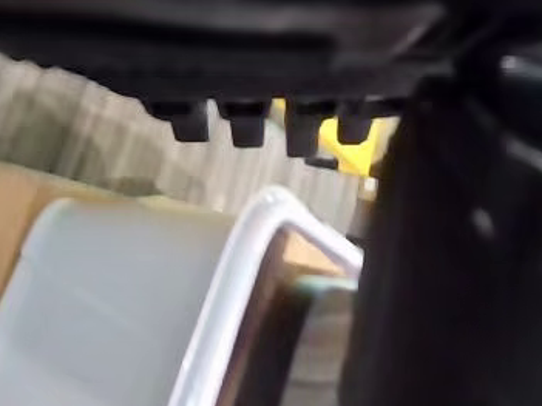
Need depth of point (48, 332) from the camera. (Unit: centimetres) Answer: 46.9 centimetres
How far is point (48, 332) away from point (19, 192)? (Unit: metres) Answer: 0.197 metres
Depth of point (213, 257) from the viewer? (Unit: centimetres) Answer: 37.4 centimetres
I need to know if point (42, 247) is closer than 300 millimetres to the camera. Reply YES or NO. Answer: NO
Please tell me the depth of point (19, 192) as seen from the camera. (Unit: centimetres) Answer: 57.3 centimetres
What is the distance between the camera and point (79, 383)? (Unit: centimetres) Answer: 42.1 centimetres
